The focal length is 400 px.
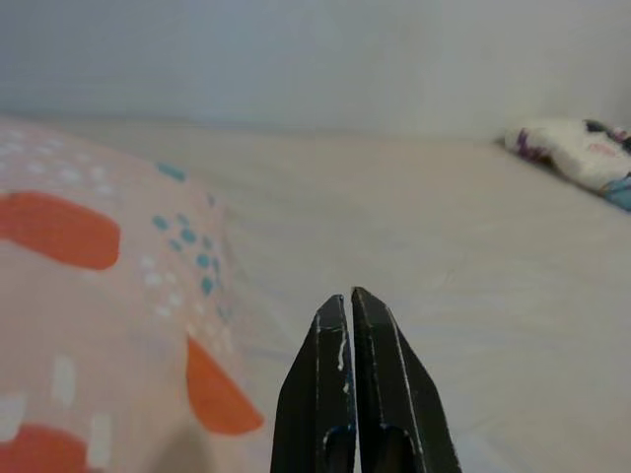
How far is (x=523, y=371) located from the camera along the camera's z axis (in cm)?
36.7

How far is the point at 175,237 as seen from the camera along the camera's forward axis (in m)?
0.278

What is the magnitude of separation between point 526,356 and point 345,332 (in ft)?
1.217

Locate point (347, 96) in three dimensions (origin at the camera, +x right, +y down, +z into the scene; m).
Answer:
(0.063, -0.294, 0.842)

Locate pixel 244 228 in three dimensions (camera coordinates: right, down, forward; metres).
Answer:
(-0.090, -0.009, 0.492)

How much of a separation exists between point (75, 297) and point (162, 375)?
53 millimetres

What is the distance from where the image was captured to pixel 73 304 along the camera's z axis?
6.76 inches

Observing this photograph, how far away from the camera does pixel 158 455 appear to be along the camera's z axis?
13.8 cm

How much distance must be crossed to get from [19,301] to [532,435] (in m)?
0.348

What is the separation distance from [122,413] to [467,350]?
32.2 cm

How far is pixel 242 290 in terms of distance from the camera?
1.299 feet

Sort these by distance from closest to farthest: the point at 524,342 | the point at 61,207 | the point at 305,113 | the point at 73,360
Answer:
the point at 73,360, the point at 61,207, the point at 524,342, the point at 305,113

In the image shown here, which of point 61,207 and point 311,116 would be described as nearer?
point 61,207

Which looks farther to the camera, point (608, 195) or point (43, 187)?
point (608, 195)

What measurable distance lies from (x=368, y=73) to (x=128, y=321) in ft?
2.561

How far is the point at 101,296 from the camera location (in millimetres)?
184

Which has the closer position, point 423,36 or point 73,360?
point 73,360

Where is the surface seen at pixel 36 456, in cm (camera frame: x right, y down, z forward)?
(-8.2, 6.5, 11.7)

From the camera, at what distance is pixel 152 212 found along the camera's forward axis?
287 mm

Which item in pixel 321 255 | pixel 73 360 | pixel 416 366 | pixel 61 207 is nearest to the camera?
pixel 416 366

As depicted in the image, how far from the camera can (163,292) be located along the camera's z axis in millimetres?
210

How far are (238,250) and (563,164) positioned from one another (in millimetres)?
894

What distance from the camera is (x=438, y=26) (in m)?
0.843
